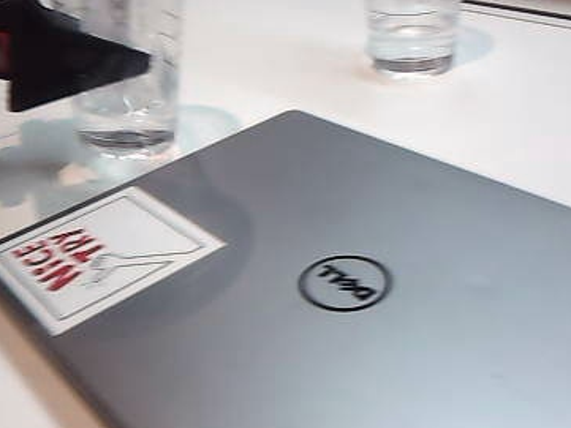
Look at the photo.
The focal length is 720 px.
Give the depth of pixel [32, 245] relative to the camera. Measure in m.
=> 0.357 m
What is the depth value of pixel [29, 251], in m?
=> 0.352 m
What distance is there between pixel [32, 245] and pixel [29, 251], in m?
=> 0.006 m
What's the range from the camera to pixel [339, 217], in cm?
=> 35.5 cm
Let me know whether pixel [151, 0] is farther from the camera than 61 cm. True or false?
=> false
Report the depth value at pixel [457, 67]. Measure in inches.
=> 22.1 in
